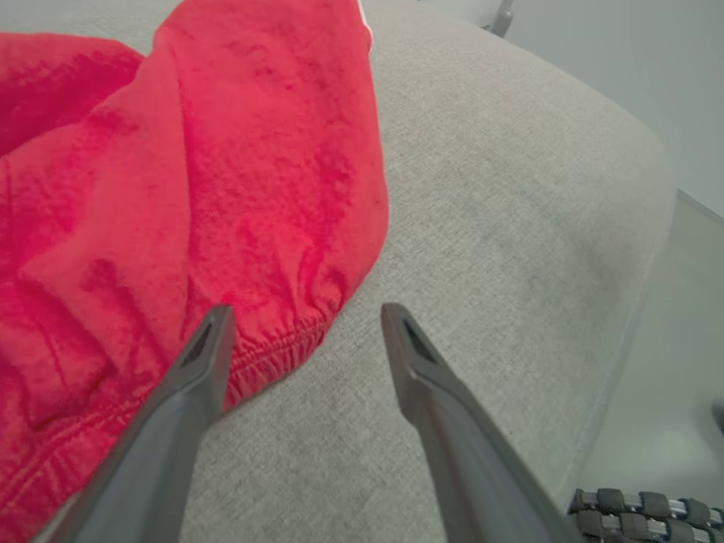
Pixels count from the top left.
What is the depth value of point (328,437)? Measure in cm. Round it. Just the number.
13

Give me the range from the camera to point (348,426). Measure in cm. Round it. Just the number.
13

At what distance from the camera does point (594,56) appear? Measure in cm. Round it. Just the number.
113

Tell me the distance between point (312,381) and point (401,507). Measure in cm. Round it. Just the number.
5

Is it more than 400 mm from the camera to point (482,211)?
no

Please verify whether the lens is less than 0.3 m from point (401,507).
yes

